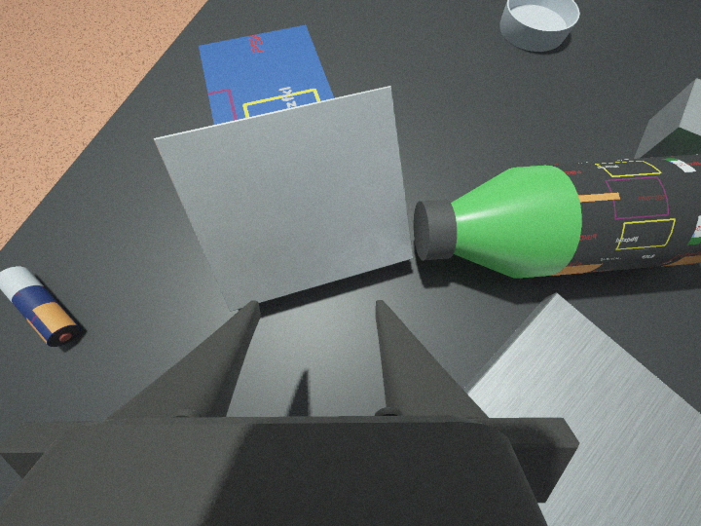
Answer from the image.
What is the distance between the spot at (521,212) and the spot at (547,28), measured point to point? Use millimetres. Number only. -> 218
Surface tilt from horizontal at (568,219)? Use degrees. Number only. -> 27
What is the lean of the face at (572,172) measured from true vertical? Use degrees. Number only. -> 67
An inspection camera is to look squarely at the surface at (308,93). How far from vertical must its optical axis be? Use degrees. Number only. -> 0
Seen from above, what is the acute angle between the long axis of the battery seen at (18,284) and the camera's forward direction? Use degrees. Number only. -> 51
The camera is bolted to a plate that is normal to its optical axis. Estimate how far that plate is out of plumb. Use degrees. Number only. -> 68
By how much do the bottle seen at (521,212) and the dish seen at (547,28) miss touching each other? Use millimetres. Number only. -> 133
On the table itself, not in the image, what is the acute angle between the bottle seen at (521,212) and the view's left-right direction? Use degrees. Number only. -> 5
